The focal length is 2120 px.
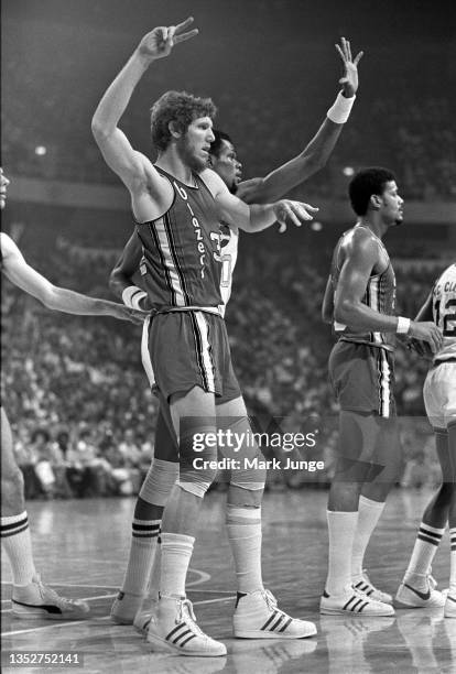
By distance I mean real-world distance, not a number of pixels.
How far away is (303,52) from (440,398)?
50.8 m

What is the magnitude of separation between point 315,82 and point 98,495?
28502 millimetres

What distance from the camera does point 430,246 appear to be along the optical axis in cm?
5884

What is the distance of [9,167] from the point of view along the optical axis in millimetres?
52344

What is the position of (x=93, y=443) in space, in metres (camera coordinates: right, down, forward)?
(-2.25, 1.77, 35.34)

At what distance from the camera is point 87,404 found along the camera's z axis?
131ft

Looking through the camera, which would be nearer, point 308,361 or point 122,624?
point 122,624

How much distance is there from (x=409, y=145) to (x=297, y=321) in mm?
8065

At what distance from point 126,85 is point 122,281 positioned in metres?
2.54

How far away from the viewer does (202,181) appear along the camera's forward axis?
9844 mm

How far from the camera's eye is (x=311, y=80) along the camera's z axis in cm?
6078

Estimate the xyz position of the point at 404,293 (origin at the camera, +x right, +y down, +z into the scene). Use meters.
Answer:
(4.51, -1.11, 54.03)

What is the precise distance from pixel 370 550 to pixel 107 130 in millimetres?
9137

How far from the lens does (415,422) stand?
51.3 ft

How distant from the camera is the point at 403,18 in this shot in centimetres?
5700

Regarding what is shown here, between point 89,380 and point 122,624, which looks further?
point 89,380

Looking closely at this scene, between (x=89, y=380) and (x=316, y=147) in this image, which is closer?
(x=316, y=147)

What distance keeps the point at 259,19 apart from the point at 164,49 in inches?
2031

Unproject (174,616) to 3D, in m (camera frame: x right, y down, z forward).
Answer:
(-0.22, 1.16, 8.82)

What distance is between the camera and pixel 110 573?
1434 centimetres

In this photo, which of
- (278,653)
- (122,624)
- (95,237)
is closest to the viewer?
(278,653)

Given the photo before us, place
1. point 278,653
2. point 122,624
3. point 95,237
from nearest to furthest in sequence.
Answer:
point 278,653, point 122,624, point 95,237

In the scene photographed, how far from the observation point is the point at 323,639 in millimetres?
9266
